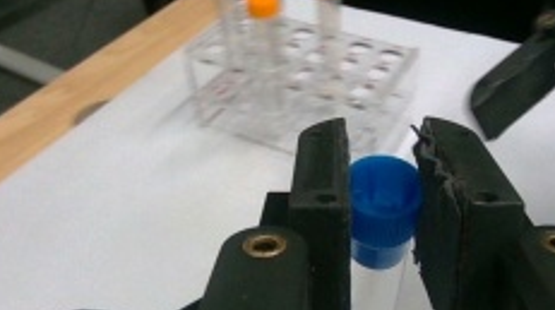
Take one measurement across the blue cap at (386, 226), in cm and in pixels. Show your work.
Physical span ≈ 2.1 cm
Edges: (386, 157), (386, 267)
Apparent span = 267 − 157 = 110 px
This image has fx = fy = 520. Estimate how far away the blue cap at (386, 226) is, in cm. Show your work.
Distance from the camera = focal length × physical span ÷ apparent span = 520 × 2.1 ÷ 110 = 9.9 cm
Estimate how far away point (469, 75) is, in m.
0.480
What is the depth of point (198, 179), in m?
0.383
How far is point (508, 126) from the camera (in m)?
0.208
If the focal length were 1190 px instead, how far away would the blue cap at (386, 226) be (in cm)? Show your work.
Distance from the camera = focal length × physical span ÷ apparent span = 1190 × 2.1 ÷ 110 = 22.7 cm
